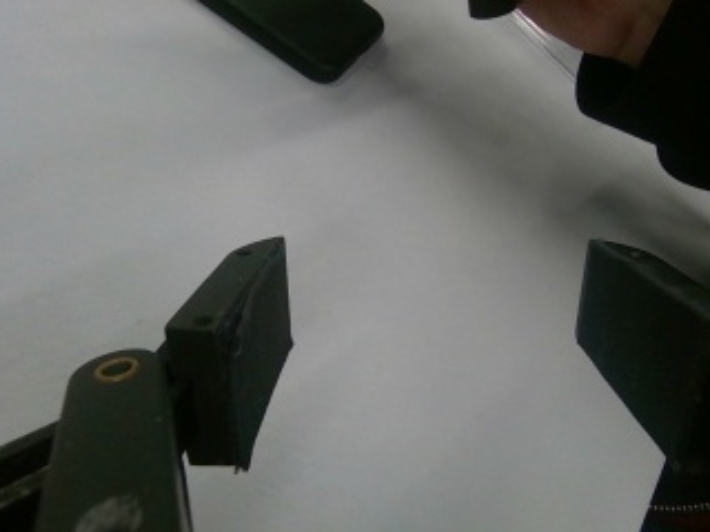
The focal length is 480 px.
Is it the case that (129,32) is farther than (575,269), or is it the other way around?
(575,269)

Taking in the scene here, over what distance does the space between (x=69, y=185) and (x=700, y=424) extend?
0.191 meters

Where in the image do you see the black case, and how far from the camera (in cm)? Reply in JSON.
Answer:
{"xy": [309, 34], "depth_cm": 24.8}

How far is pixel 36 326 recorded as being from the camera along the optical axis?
14.9 centimetres

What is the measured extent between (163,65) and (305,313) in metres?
0.128

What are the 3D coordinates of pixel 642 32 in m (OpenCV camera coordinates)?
(0.128, -0.104, 0.204)

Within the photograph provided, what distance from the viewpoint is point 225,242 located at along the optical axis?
18.5 centimetres

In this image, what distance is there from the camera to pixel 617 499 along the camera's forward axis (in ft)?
0.636

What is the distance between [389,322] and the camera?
19.4cm

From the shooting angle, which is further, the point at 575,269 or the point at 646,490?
the point at 575,269

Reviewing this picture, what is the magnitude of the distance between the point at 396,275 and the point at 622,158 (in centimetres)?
22.7

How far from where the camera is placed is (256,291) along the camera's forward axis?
85 millimetres

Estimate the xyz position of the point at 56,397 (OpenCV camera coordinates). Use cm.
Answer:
(-8.5, 3.8, 14.2)

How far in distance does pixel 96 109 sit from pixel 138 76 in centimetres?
2.6

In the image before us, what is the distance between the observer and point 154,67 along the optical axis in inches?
8.36

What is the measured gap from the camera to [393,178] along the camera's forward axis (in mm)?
235

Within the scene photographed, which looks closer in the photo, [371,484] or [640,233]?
[371,484]

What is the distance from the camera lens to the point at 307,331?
0.180 meters
